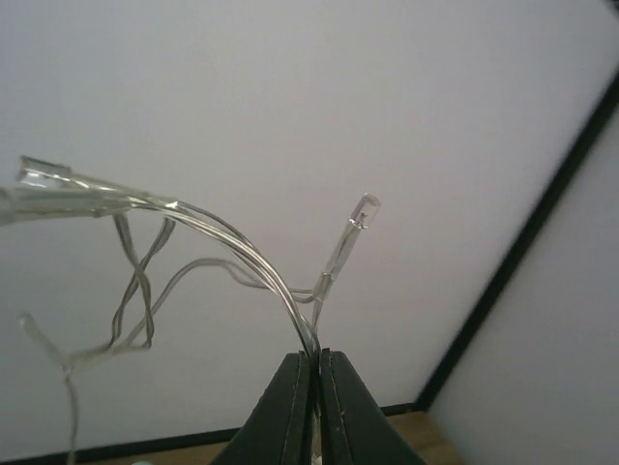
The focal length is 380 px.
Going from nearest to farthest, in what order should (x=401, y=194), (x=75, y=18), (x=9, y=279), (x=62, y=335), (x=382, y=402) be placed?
(x=75, y=18)
(x=9, y=279)
(x=62, y=335)
(x=401, y=194)
(x=382, y=402)

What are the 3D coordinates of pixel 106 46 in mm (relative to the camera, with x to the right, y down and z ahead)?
(-207, -189, 376)

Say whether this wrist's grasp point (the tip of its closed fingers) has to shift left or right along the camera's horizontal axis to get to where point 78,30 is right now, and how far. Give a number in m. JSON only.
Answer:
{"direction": "left", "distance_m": 0.227}

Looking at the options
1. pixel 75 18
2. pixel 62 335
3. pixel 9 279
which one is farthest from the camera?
pixel 62 335

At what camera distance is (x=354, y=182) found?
594 millimetres

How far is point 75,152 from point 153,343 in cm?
29.4

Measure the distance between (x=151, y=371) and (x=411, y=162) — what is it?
0.531m

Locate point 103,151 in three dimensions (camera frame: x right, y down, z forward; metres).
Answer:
(-0.233, -0.093, 0.417)

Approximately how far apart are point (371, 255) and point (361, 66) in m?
0.320

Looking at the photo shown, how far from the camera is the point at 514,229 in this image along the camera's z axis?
2.806 ft

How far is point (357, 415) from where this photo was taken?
2.45 inches

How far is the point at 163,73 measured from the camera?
409 mm

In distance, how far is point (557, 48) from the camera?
2.174ft

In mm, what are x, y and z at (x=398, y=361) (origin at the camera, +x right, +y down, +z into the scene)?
(202, 296, 892)

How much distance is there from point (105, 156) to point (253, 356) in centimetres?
40.8

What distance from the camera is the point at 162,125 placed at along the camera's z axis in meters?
0.433

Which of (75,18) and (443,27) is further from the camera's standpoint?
(443,27)

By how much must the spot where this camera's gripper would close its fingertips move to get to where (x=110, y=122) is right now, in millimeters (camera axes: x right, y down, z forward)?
(-220, -157, 313)

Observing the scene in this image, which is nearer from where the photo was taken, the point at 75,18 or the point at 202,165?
the point at 75,18

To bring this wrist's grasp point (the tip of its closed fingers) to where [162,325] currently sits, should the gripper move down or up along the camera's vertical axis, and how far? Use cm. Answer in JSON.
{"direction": "down", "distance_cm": 9.7}

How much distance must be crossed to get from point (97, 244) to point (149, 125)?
0.160 meters

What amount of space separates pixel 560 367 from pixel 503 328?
13.7 centimetres

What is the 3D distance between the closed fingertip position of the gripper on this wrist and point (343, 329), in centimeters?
66.9

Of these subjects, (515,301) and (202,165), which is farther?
(515,301)

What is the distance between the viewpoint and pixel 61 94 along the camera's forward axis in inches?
14.83

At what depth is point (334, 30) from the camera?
472 mm

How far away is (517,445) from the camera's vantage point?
0.815m
